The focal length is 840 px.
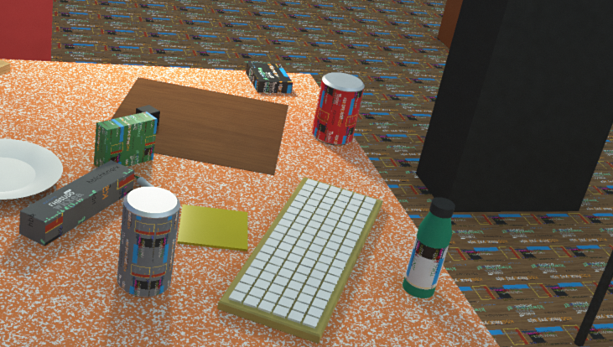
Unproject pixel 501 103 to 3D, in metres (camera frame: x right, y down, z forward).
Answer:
(0.651, -0.234, 2.814)

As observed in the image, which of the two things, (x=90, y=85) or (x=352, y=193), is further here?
(x=90, y=85)

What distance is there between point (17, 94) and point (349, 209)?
2.017 feet

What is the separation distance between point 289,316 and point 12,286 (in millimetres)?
331

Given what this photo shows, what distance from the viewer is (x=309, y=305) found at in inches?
40.64

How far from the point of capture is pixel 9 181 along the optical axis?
3.850ft

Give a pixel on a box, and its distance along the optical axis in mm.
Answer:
(75, 203), 1096 mm

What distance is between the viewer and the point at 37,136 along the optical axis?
4.288 ft

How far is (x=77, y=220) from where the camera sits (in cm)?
111.0

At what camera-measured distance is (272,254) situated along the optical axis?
111.4 centimetres

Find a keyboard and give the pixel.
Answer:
[303, 261]

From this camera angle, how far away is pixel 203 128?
142.8cm

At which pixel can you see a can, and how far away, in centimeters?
(148, 241), 96.7 centimeters

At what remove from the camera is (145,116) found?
127.3 cm

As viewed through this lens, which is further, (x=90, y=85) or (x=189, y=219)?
(x=90, y=85)

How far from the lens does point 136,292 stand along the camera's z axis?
3.286ft

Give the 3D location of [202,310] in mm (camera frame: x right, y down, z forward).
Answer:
(-125, 165, 1009)

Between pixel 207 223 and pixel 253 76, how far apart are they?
20.55 inches

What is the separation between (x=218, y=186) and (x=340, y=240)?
0.220 metres

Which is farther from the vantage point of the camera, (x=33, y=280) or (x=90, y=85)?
(x=90, y=85)
